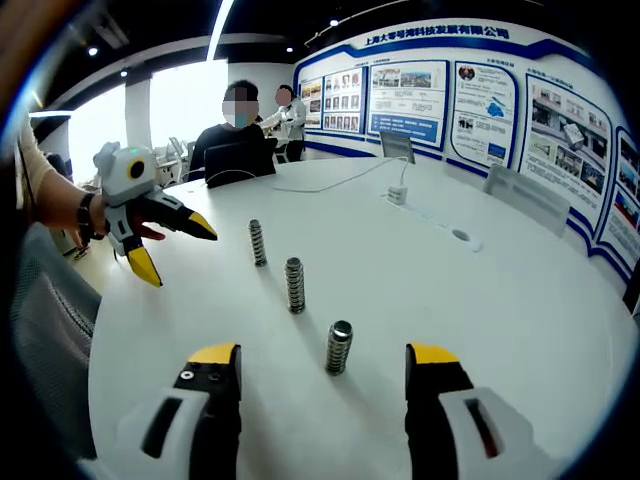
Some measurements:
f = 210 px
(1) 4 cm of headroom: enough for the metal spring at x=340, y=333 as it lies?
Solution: Nope
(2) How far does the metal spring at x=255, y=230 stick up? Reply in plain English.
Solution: The metal spring at x=255, y=230 stands 5.6 cm high.
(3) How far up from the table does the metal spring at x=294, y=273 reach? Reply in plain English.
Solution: The metal spring at x=294, y=273 stands 5.8 cm high.
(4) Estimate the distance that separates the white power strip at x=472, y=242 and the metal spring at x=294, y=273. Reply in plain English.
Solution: The distance separating the white power strip at x=472, y=242 and the metal spring at x=294, y=273 is roughly 34.1 cm.
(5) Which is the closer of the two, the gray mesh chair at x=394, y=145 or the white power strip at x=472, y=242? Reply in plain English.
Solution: Of the gray mesh chair at x=394, y=145 and the white power strip at x=472, y=242, the lower depth value goes to the white power strip.
